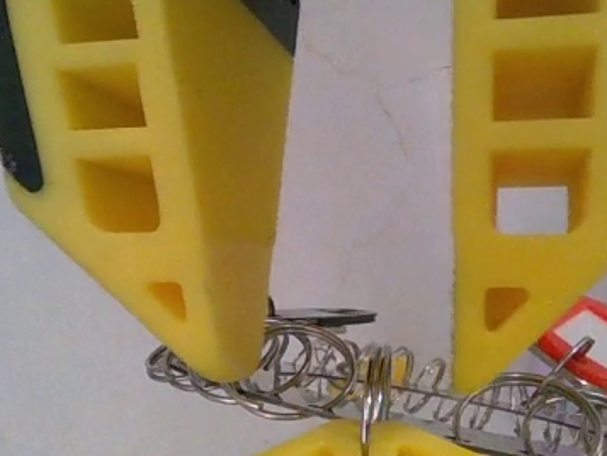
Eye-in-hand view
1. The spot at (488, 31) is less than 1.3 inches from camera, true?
no
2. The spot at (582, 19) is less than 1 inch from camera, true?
no
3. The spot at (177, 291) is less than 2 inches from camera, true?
no
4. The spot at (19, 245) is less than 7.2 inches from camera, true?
no
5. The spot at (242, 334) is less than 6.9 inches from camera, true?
yes
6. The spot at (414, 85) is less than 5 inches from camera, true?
no
